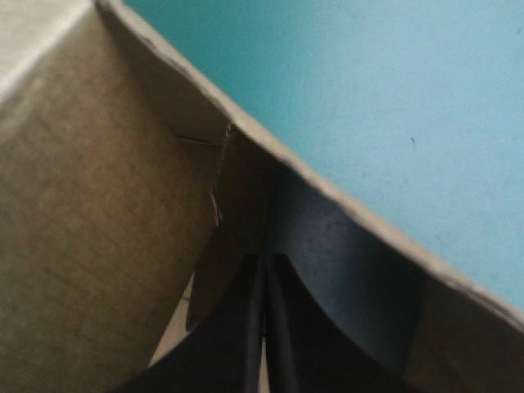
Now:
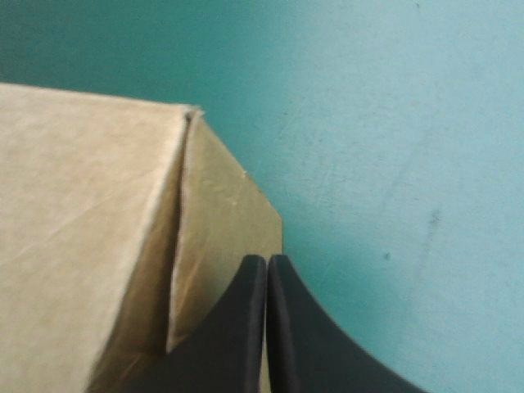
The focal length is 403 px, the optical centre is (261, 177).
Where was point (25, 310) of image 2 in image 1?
out of view
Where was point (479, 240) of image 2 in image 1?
out of view
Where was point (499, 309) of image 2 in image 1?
out of view
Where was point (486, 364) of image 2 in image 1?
out of view
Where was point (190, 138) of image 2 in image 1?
moved
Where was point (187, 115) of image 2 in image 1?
moved
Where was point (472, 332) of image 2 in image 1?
out of view
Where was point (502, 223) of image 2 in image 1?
out of view
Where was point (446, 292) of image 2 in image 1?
out of view
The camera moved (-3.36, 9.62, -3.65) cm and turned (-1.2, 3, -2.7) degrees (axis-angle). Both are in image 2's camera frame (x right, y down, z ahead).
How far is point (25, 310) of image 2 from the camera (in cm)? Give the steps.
Match in image 1: out of view, so can't triangulate
Depth ~ 8.8 cm
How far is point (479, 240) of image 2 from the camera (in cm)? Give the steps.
Match in image 1: out of view, so can't triangulate
Depth ~ 25.1 cm
